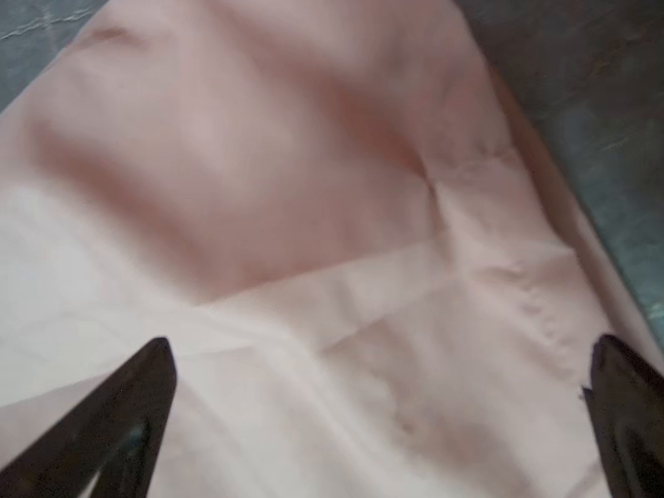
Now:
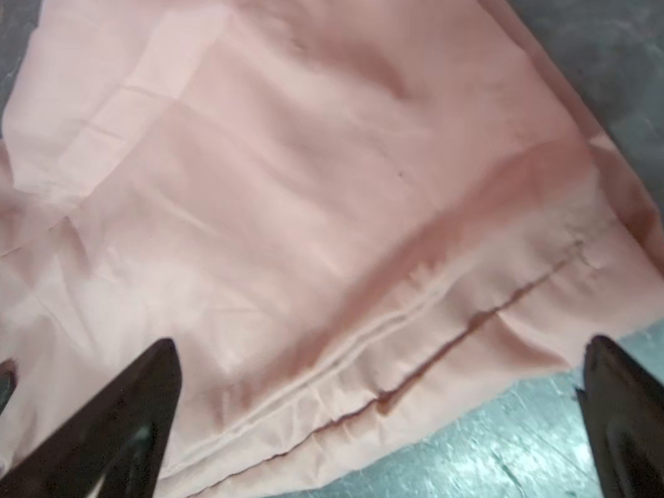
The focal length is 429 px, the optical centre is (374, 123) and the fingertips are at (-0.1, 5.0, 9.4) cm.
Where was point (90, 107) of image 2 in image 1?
[13, 326]
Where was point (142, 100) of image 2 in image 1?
[109, 340]
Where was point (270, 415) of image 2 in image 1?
out of view
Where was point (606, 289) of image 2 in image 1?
out of view
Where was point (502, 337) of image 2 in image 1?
out of view
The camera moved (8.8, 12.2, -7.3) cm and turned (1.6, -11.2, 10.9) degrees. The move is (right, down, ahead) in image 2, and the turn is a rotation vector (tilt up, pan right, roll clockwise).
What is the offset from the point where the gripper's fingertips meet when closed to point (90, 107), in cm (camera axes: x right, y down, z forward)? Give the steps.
In image 1: (13, 326)
Lens distortion: small
Corrected for the turn = (13, 326) rotated by (-1.6, 11.2, -10.9) degrees = (172, 366)
Parallax in y = 366 − 107 = 259 px
Pixels from centre = 366 − 123 = 243 px
Depth = (focal length × move down − pixels from centre × move ahead) / parallax = (429 × 12.2 − 243 × (-7.3)) / 259 = (5233.8 − (-1773.9)) / 259 = 7007.7 / 259 = 27.1 cm
Right of the camera = (x − centre x) × depth / focal length = (90 − 374) × 27.1 / 429 = -17.9 cm
Down from the camera = (y − centre y) × depth / focal length = (107 − 123) × 27.1 / 429 = -1.0 cm
Offset = (right, down, depth) − fingertips = (-17.9, -1.0, 27.1) − (-0.1, 5.0, 9.4) = (-17.8, -6.0, 17.7) cm
Between the fingers? no
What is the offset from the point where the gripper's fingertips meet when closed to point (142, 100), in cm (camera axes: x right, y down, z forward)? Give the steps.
In image 1: (109, 340)
Lens distortion: small
Corrected for the turn = (109, 340) rotated by (-1.6, 11.2, -10.9) degrees = (252, 372)
Parallax in y = 372 − 100 = 272 px
Pixels from centre = 372 − 123 = 249 px
Depth = (focal length × move down − pixels from centre × move ahead) / parallax = (429 × 12.2 − 249 × (-7.3)) / 272 = (5233.8 − (-1817.7)) / 272 = 7051.5 / 272 = 25.9 cm
Right of the camera = (x − centre x) × depth / focal length = (142 − 374) × 25.9 / 429 = -14.0 cm
Down from the camera = (y − centre y) × depth / focal length = (100 − 123) × 25.9 / 429 = -1.4 cm
Offset = (right, down, depth) − fingertips = (-14.0, -1.4, 25.9) − (-0.1, 5.0, 9.4) = (-13.9, -6.4, 16.5) cm
Between the fingers? no
